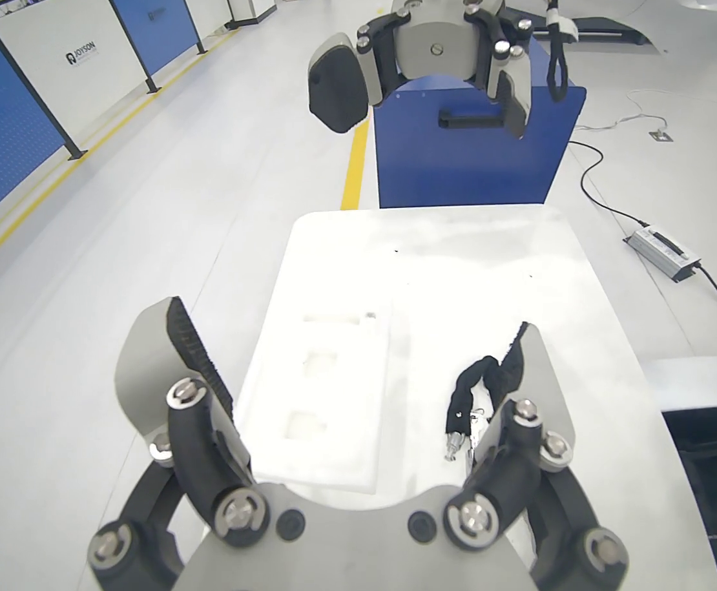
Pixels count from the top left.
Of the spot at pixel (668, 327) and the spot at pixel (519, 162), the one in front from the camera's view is the spot at pixel (519, 162).
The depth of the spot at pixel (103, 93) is 2.82 m.
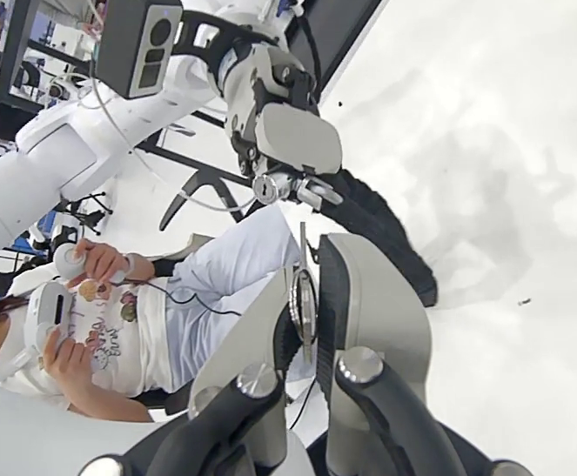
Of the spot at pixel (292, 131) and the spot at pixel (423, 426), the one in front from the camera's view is the spot at pixel (423, 426).
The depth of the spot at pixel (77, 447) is 0.39 m.
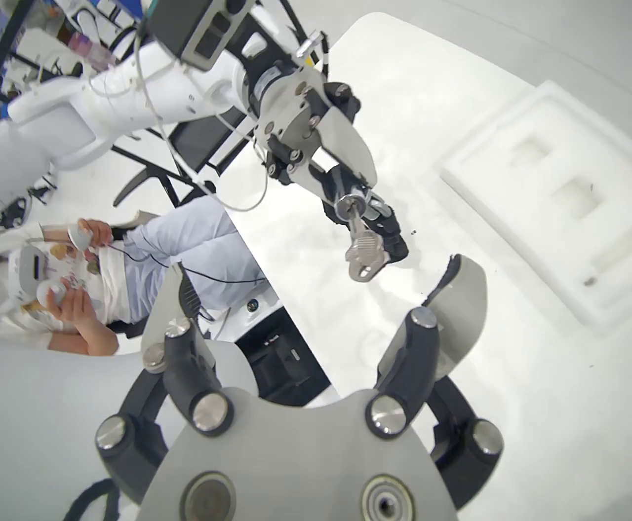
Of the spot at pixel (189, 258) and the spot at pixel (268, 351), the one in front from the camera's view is the spot at pixel (189, 258).
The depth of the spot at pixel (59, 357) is 0.27 m.
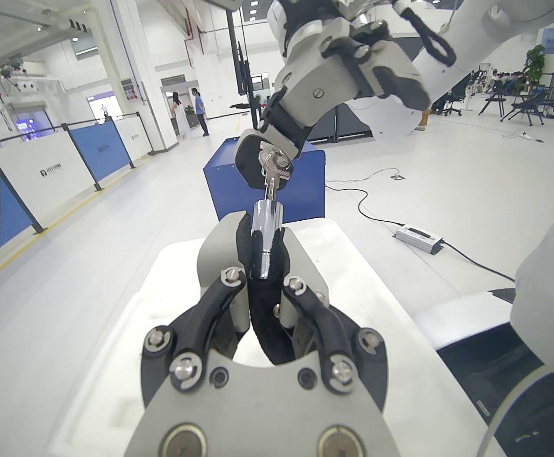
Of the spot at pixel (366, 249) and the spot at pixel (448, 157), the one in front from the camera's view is the spot at pixel (366, 249).
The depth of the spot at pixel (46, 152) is 2.68 m.
